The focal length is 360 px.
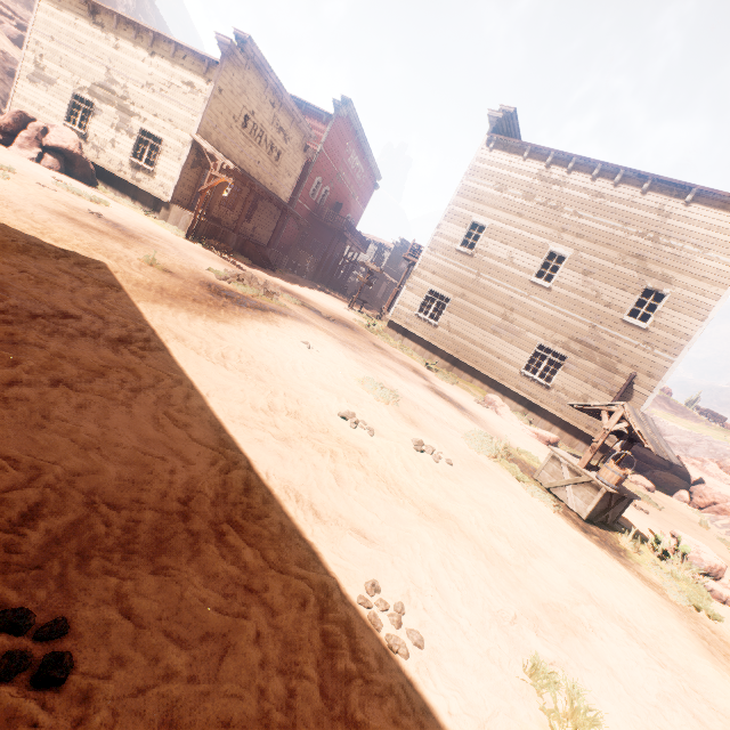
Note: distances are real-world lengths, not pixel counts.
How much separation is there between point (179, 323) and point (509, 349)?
1484cm

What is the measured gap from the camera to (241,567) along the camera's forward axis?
92.8 inches

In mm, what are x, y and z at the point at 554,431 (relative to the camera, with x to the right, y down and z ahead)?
(8366, 2939, 16078)

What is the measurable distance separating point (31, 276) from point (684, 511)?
21.4m

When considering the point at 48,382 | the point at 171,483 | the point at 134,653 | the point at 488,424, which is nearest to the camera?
the point at 134,653

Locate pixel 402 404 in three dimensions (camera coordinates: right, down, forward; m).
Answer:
(0.81, 0.86, 8.00)

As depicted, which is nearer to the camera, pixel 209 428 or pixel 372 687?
pixel 372 687

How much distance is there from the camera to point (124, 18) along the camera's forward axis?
16.1 metres

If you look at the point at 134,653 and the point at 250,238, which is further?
the point at 250,238

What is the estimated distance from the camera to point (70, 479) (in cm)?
233

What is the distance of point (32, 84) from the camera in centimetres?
1761

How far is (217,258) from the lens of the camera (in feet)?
49.6

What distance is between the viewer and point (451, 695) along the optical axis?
2.22 m

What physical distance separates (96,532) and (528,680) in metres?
3.06

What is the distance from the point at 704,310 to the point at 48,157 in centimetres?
2654

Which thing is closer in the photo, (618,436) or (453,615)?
(453,615)

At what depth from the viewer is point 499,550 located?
4.21 m

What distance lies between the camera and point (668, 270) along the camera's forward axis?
1442cm

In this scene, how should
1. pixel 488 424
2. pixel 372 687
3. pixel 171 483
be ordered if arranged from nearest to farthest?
pixel 372 687 → pixel 171 483 → pixel 488 424

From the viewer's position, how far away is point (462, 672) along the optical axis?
243cm

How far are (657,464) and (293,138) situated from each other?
94.1ft

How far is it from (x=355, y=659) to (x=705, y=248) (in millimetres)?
18654

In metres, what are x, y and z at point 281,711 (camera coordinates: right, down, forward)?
(-0.40, 1.66, 1.75)
